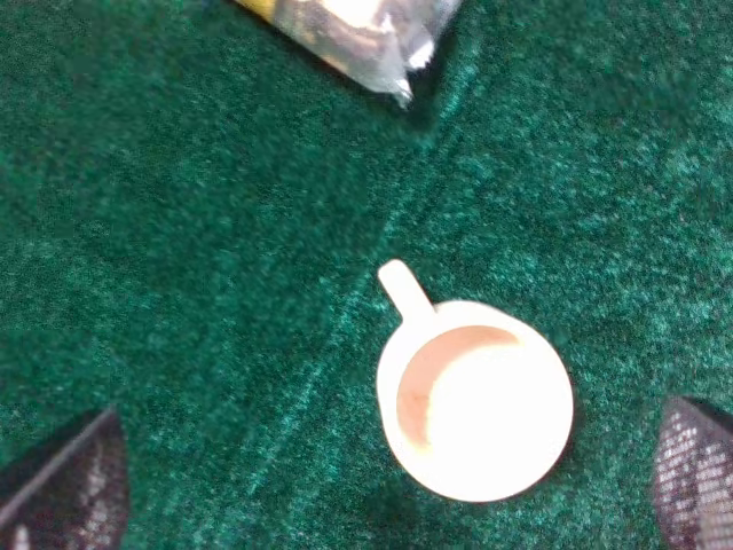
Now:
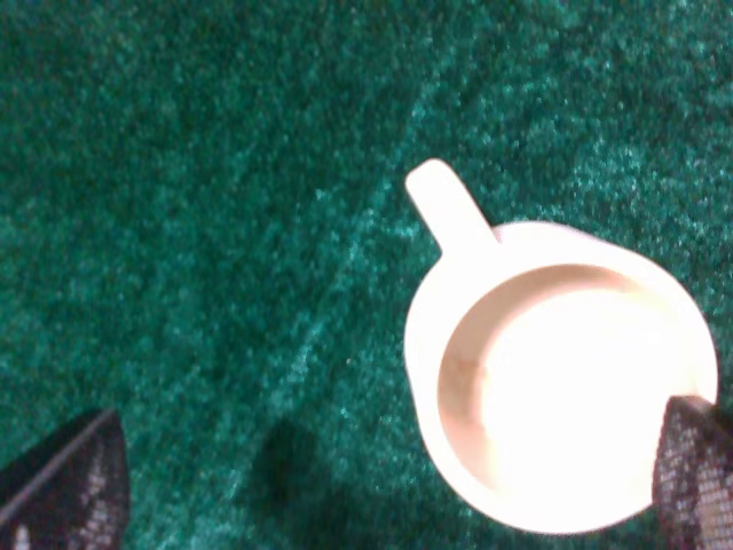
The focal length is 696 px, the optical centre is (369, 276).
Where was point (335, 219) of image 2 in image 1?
[331, 296]
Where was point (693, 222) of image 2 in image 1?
[572, 304]
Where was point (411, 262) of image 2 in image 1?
[383, 327]
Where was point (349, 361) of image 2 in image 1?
[339, 395]
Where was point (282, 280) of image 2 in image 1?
[294, 337]
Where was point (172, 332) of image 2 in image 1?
[217, 372]
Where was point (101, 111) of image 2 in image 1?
[180, 223]
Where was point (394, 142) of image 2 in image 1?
[372, 247]
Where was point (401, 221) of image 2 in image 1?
[376, 299]
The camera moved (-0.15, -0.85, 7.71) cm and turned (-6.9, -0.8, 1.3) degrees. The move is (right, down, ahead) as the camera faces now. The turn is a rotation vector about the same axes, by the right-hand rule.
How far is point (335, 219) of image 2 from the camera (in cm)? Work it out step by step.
Same point in image 1: (331, 296)
Lens distortion: small
Without the rotation = (331, 296) rotated by (6.9, 0.8, -1.3) degrees = (340, 213)
Shift in y = 213 - 219 = -6 px, too small to triangulate
Depth ≈ 16.1 cm
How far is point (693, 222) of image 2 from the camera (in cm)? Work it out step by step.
Same point in image 1: (572, 304)
Lens distortion: small
Without the rotation = (572, 304) rotated by (6.9, 0.8, -1.3) degrees = (583, 215)
Shift in x = 583 - 693 = -110 px
Pixels from centre = 583 - 369 = 214 px
Depth = (focal length · move right - pixels from centre · move ahead) / shift = (696 · (-0.15) - 214 · 7.71) / (-110) = (-104.4 - 1649.94) / (-110) = -1754.34 / (-110) = 15.9 cm
